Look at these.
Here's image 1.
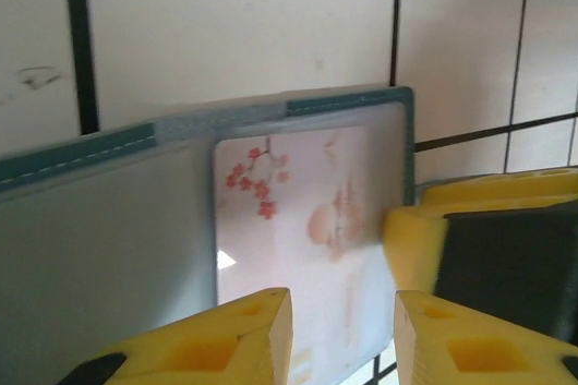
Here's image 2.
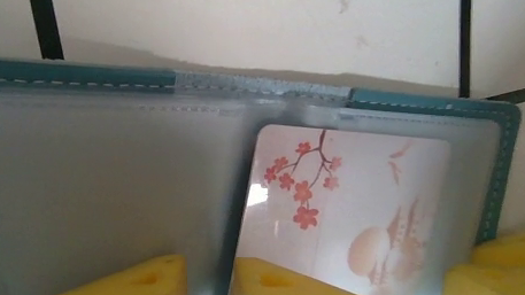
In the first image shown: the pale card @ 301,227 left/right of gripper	left
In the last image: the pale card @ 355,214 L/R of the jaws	right
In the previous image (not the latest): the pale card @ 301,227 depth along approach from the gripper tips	0.040 meters
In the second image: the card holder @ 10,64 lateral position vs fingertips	0.035 meters left
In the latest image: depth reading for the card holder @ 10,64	0.080 meters
